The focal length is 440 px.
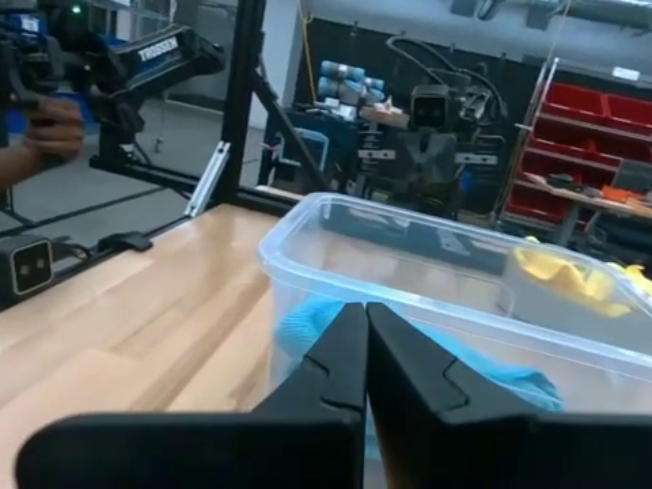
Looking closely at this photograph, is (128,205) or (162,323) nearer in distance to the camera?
(162,323)

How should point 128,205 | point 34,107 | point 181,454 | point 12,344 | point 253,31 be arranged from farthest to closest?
point 128,205
point 253,31
point 34,107
point 12,344
point 181,454

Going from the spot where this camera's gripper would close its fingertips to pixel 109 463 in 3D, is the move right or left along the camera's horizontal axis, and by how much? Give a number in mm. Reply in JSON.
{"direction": "left", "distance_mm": 28}

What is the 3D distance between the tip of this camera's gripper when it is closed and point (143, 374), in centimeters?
29.0

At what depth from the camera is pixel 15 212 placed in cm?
253.5

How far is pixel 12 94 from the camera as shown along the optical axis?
1.596ft

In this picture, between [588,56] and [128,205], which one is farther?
[588,56]

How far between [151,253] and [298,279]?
38.1 cm

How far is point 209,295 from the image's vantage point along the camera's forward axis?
47.7 centimetres

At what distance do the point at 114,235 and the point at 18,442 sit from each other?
32.6 centimetres

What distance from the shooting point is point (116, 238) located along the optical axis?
549 mm

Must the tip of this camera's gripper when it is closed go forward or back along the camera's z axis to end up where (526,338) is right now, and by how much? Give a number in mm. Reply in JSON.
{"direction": "forward", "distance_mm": 98}

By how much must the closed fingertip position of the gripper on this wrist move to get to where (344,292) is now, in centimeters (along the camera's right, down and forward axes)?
(-0.1, 0.5, 11.0)

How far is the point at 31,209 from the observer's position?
2626 millimetres

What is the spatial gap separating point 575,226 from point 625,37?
6.333ft

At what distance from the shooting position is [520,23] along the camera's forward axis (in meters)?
4.079

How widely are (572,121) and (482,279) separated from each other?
392.2 cm

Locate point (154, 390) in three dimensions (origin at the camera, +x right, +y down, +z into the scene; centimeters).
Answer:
(-12.8, 10.9, 32.7)

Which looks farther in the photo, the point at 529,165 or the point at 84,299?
the point at 529,165

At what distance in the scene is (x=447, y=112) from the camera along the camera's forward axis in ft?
1.810

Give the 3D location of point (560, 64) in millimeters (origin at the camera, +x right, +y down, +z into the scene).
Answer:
(2151, -1651, 4032)

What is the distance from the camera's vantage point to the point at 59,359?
1.102 feet

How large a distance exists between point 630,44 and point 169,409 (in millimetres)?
4897

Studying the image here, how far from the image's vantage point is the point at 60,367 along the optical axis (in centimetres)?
32.9

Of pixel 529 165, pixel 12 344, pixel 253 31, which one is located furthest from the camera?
pixel 529 165

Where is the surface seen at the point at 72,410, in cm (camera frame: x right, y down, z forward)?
(-17.0, 11.2, 29.4)

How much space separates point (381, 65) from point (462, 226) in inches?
175.80
